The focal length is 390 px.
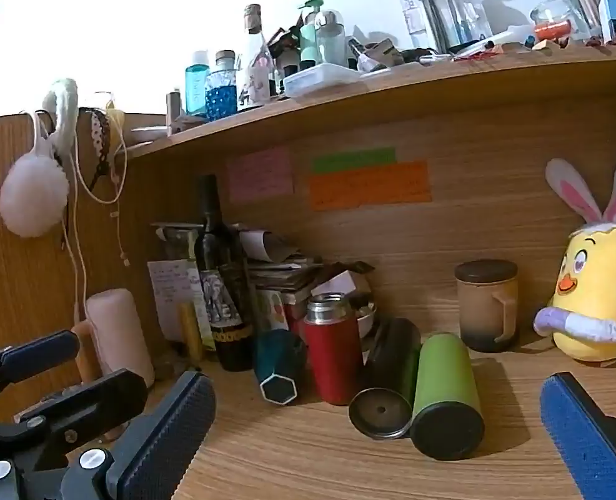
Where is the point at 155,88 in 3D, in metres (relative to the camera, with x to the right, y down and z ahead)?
(-0.391, -0.395, 0.844)

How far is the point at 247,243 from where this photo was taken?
595 millimetres

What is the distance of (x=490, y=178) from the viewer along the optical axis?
519 mm

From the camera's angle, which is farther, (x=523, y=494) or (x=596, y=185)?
(x=596, y=185)

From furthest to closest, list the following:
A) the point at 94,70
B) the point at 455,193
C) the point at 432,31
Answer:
the point at 94,70 → the point at 455,193 → the point at 432,31

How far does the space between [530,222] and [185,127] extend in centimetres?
53.5

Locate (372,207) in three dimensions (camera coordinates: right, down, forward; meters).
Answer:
(0.104, -0.070, 0.621)

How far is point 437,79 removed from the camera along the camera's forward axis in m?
0.33

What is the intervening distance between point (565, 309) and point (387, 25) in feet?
1.70

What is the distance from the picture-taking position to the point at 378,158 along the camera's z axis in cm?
60.0

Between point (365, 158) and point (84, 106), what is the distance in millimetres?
483

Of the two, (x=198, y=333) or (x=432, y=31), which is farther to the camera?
(x=198, y=333)

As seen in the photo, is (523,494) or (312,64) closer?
(523,494)

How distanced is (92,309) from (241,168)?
0.39 meters

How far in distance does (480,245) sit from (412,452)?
13.58 inches

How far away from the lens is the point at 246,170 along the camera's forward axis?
2.394 feet

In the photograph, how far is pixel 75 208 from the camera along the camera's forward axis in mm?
518

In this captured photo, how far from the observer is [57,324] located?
497 mm

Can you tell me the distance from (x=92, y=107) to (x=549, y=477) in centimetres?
76.5

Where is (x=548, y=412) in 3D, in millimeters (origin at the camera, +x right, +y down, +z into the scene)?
(69, 48, 89)

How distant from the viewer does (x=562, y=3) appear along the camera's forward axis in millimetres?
318

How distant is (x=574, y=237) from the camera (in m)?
0.40

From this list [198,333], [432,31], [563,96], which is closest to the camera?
[563,96]
